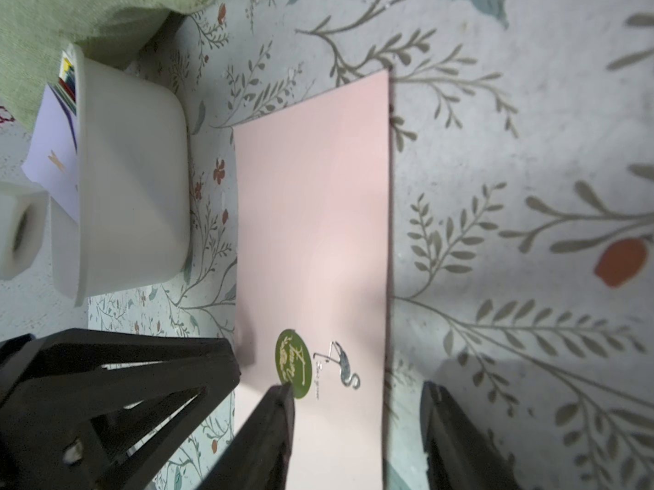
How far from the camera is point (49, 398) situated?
117mm

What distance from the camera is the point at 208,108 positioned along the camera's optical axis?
21.7 centimetres

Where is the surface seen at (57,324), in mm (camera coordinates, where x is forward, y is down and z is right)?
(667, 145, -525)

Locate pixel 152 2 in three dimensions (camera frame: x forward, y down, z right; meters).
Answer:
(0.148, -0.107, -0.081)

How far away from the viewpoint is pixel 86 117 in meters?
0.186

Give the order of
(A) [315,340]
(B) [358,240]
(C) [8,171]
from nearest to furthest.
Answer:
1. (B) [358,240]
2. (A) [315,340]
3. (C) [8,171]

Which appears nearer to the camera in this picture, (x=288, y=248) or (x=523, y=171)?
(x=523, y=171)

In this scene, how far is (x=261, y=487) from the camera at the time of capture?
0.258 ft

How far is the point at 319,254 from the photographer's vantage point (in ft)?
0.448

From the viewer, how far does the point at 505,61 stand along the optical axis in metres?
0.077

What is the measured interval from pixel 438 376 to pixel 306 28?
0.145 metres

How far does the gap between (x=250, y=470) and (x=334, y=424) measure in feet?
0.230

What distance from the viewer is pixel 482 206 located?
8.4cm

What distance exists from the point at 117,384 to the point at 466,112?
0.515 ft

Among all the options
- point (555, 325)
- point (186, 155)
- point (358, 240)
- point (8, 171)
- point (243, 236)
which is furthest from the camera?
point (8, 171)

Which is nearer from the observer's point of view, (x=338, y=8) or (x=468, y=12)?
(x=468, y=12)

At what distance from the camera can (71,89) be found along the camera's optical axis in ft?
0.629

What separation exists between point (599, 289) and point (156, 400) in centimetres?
18.7

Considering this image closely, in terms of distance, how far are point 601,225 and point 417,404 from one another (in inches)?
2.89

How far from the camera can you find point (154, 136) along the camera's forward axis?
8.47 inches

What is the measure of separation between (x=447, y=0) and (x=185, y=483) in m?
0.342

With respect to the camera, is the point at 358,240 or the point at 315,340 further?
the point at 315,340

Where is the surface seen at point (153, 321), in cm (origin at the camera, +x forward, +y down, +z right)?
(32.3, 6.9, -16.8)
